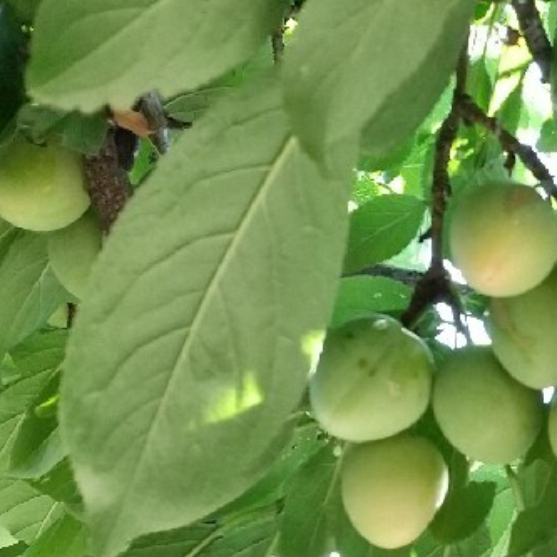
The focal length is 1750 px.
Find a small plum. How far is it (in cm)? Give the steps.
Location: (485, 407)
Opposite edges: (445, 358), (524, 454)
Apparent size = sqrt((524 - 445)**2 + (454 - 358)**2) = 124 px
Physical size ~ 2.9 cm
Depth = focal length * physical size / apparent size = 1750 * 2.9 / 124 = 40.9 cm
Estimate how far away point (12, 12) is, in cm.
46.9
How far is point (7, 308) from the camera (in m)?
0.504
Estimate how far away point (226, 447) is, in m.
0.373
